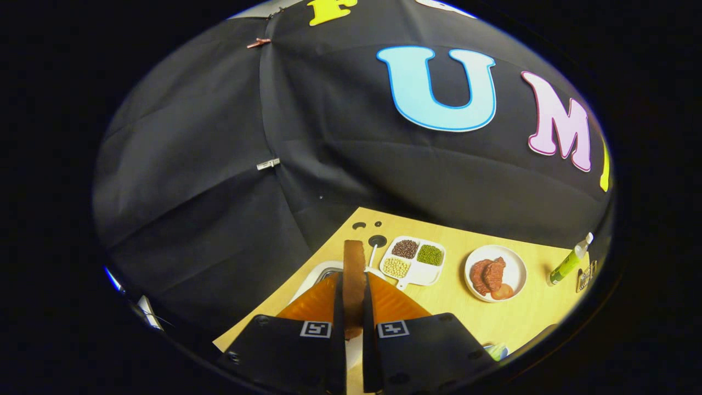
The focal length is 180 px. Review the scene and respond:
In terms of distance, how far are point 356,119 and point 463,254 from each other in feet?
1.93

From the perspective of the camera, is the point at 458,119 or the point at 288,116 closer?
the point at 458,119

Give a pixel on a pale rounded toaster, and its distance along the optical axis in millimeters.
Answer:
(318, 272), 267 millimeters

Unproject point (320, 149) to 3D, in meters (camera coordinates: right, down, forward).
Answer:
(-0.144, -0.255, 0.685)

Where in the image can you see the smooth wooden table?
[526, 321]

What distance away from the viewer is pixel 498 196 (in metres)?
0.44

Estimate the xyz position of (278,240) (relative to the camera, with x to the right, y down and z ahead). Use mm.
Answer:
(-368, 192, 786)

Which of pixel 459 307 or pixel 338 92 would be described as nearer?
pixel 459 307

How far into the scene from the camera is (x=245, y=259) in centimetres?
62.6

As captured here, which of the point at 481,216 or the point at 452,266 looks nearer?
the point at 452,266

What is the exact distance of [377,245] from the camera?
1.693ft

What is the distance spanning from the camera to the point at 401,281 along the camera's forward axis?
15.14 inches

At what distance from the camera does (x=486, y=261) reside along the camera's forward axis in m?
0.38

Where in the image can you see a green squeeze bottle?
[569, 260]

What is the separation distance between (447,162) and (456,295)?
0.42 metres

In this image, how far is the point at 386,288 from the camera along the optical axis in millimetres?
112

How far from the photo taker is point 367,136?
560 millimetres

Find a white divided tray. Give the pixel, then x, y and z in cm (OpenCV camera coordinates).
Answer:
[415,260], at (15.5, 16.9, 43.4)

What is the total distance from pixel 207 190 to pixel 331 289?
0.62m

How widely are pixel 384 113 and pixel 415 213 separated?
0.41 metres

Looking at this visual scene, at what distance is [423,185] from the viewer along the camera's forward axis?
563 mm
